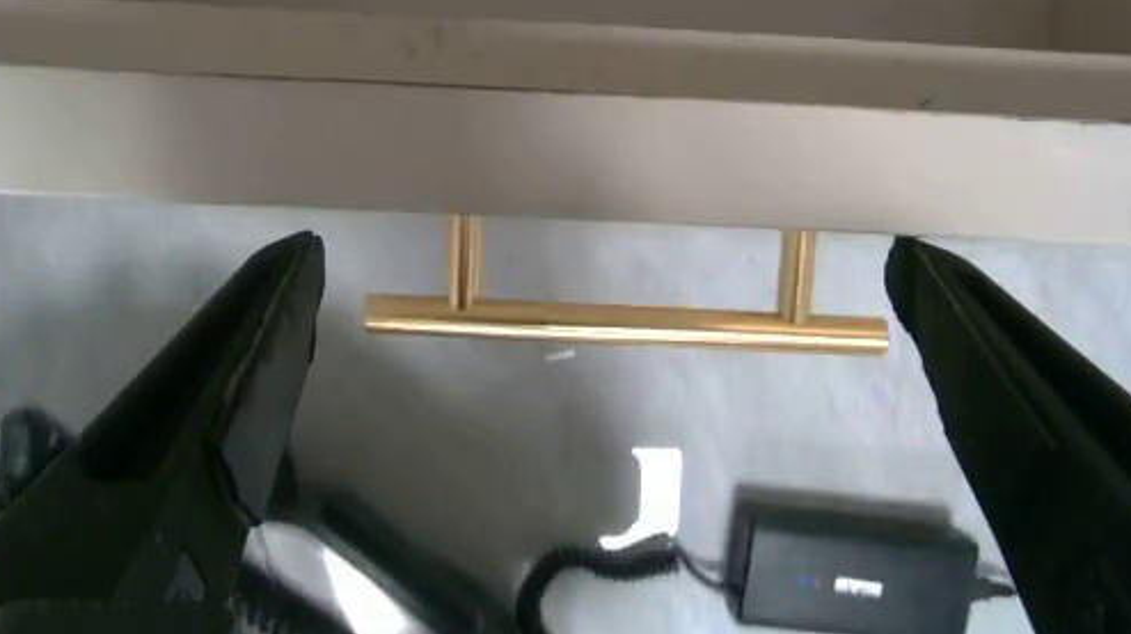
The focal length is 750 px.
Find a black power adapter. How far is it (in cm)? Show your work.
Position in the image: (848, 566)
Edge pixels: (727, 552), (984, 580)
Size in pixels = sqrt((984 - 727)^2 + (580 - 552)^2) = 259 px
True size ≈ 24.4 cm
Depth = focal length * true size / size in pixels = 750 * 24.4 / 259 = 70.7 cm
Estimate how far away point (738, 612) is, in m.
0.688
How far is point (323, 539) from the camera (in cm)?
43.2
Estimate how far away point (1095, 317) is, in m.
0.572
